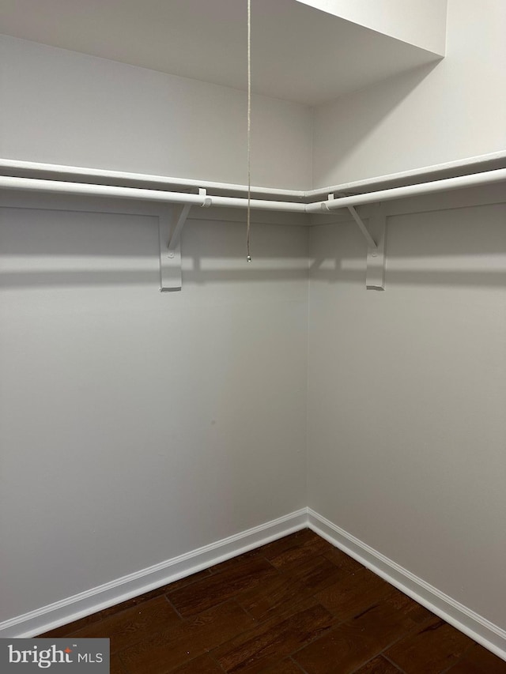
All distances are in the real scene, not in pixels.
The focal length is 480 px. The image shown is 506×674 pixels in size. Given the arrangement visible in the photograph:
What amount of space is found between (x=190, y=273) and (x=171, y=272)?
0.10 m

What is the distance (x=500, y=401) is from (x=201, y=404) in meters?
1.12

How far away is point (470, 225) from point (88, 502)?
5.47 ft

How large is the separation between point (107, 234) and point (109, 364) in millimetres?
472

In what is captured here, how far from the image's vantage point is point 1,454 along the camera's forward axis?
162cm

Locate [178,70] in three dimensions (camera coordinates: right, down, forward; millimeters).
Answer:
(-271, -965, 1755)

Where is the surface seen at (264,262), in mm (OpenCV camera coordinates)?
(50, -327, 2131)

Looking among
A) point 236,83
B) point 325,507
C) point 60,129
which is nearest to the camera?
point 60,129

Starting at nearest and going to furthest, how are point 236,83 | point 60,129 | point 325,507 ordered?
1. point 60,129
2. point 236,83
3. point 325,507

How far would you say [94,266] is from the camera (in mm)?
1716

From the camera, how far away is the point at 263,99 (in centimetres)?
202

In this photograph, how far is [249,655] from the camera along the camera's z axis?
164 cm

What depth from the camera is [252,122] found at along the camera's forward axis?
78.8 inches

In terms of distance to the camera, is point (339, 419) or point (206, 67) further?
point (339, 419)

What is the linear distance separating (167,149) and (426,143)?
0.94m

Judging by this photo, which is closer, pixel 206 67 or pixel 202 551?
pixel 206 67

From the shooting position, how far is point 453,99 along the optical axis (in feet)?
5.27

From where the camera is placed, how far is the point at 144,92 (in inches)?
68.4

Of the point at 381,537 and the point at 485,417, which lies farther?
the point at 381,537

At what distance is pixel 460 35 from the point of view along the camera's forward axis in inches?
61.7

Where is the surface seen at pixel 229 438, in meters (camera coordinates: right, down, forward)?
(-0.10, 0.44, 2.13)

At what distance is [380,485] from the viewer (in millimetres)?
2021

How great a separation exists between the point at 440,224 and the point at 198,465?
1340 millimetres
